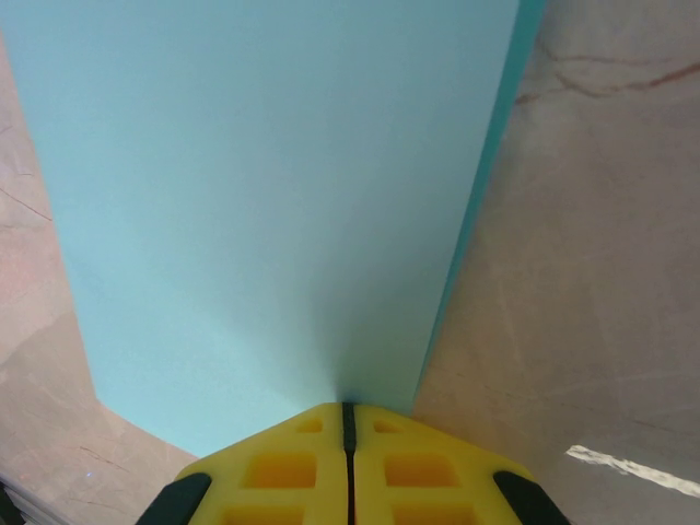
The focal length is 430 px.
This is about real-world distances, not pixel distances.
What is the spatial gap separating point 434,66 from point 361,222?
0.025 meters

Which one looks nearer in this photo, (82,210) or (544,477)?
(544,477)

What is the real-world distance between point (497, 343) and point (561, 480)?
29mm

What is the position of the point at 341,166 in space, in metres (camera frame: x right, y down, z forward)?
(0.000, -0.015, 0.066)

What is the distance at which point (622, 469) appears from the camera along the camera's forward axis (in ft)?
0.221

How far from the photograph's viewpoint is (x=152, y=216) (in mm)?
91

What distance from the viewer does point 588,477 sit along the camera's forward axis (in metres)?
0.071

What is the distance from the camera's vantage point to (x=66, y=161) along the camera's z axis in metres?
0.097

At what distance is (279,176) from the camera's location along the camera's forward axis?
7.2 cm

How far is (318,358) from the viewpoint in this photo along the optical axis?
87 mm

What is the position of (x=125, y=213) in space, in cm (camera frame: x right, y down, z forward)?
(-4.9, -1.1, 9.5)

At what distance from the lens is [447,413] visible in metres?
0.079

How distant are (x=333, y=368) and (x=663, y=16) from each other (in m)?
0.072

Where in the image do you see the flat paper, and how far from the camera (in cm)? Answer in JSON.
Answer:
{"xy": [275, 197], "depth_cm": 7.4}

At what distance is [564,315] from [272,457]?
51 millimetres

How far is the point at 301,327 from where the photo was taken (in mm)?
85

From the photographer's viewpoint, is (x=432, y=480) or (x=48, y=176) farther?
(x=48, y=176)

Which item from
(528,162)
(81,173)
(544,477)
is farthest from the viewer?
(81,173)
